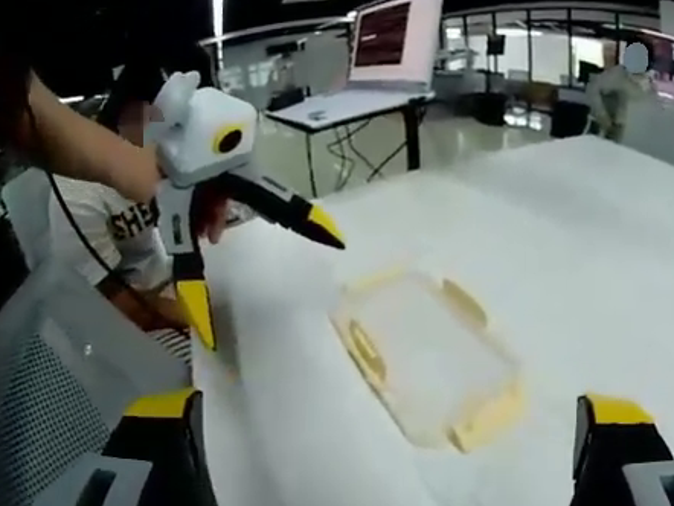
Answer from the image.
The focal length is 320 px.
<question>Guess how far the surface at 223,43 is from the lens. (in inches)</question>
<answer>187.2</answer>
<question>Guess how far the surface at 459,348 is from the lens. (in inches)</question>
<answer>9.7</answer>
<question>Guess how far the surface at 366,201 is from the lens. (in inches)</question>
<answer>20.7</answer>
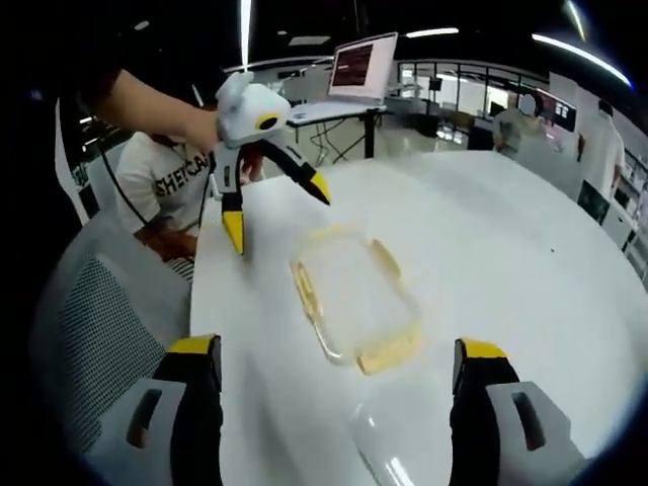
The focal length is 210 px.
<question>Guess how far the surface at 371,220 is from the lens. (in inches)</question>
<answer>13.4</answer>
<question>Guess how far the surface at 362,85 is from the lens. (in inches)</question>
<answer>20.0</answer>
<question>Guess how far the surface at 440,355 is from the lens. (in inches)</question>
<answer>6.7</answer>
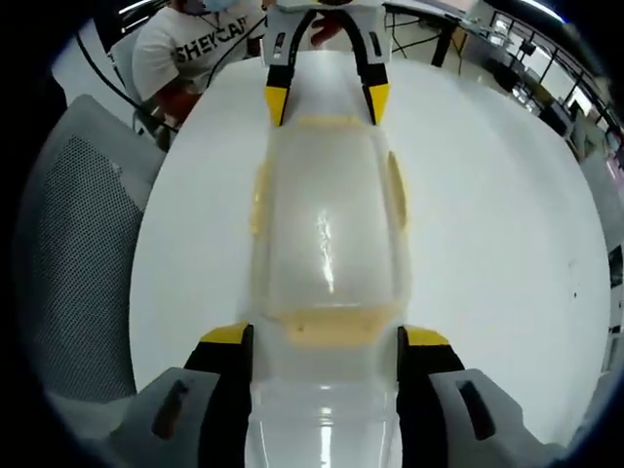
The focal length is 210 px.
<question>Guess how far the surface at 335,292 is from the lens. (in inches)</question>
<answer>5.4</answer>
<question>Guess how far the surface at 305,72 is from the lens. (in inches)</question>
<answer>9.4</answer>
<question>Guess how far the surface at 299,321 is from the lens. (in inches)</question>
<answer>5.1</answer>
